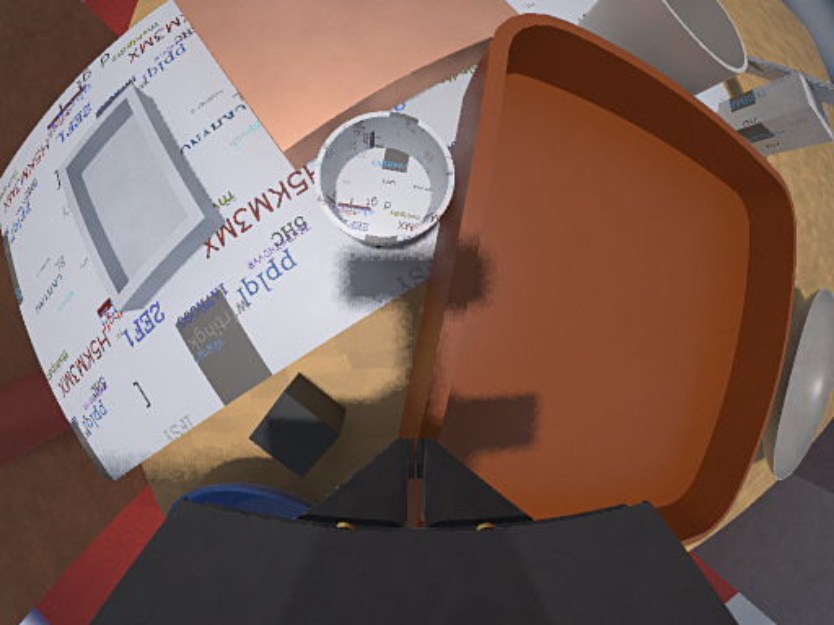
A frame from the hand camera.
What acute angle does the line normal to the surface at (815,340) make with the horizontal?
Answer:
49 degrees
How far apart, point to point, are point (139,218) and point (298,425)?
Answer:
14 centimeters
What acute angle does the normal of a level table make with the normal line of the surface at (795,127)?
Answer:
90 degrees
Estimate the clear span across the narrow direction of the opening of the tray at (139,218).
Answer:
6 centimeters
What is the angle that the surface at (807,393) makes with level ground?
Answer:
41 degrees
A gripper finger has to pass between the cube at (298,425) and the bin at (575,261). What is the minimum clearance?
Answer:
3 centimeters
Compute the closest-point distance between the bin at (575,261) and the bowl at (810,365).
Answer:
3 centimeters
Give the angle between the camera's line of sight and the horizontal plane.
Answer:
81 degrees
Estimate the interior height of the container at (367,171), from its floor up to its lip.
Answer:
3 centimeters
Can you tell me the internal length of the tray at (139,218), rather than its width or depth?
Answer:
10 centimeters
